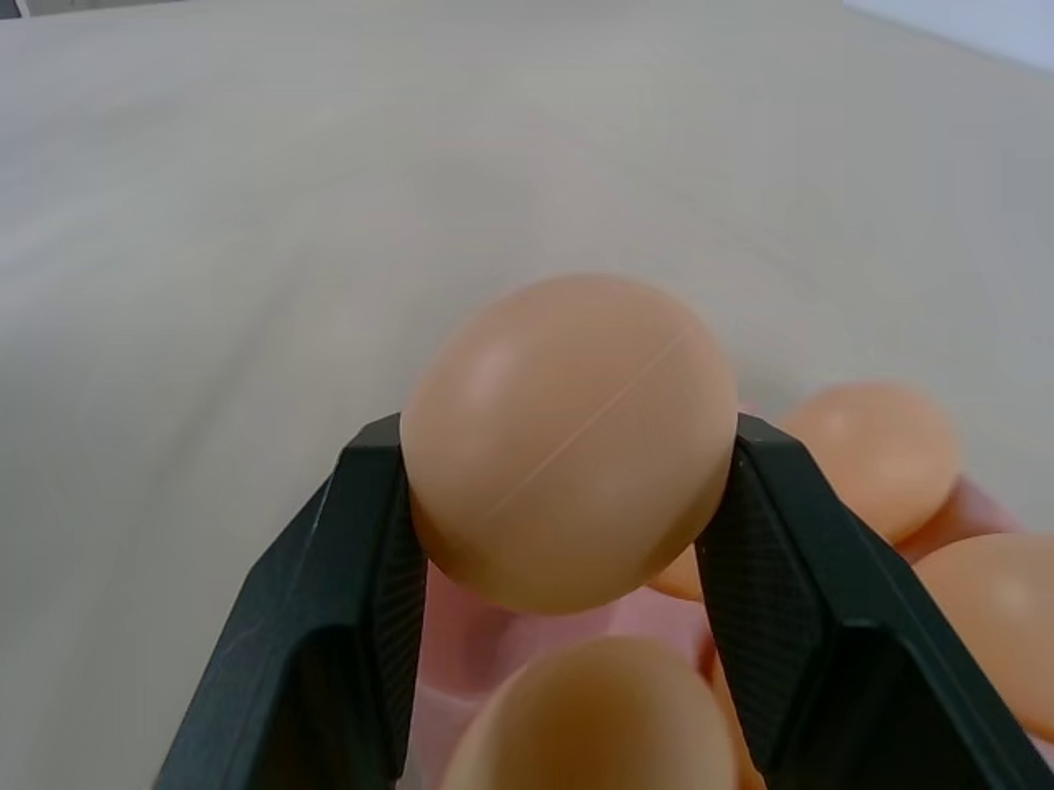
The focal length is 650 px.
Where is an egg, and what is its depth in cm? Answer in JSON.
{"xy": [568, 428], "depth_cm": 7.1}
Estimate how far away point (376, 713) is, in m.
0.064
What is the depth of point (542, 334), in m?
0.076
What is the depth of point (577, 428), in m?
0.071
